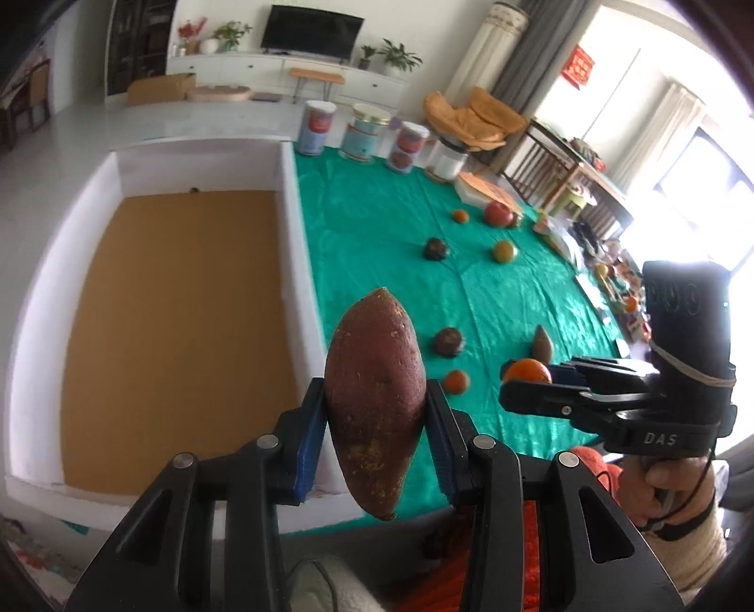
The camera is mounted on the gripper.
Find the true width of the sweet potato at pixel (x=376, y=400).
(1) 75 millimetres (2) 36 millimetres (3) 319 millimetres (4) 155 millimetres
(2)
Distance of the green cloth at pixel (x=377, y=236) from the lens?
(1) 213 millimetres (2) 97 millimetres (3) 468 millimetres
(3)
Estimate the camera's range to the sweet potato at pixel (x=376, y=400).
(1) 60 millimetres (2) 95 millimetres (3) 24 millimetres (4) 38 millimetres
(2)
How far is the white box at pixel (x=295, y=264) from where the picture was taken?
(1) 555 millimetres (2) 253 millimetres (3) 115 millimetres
(2)
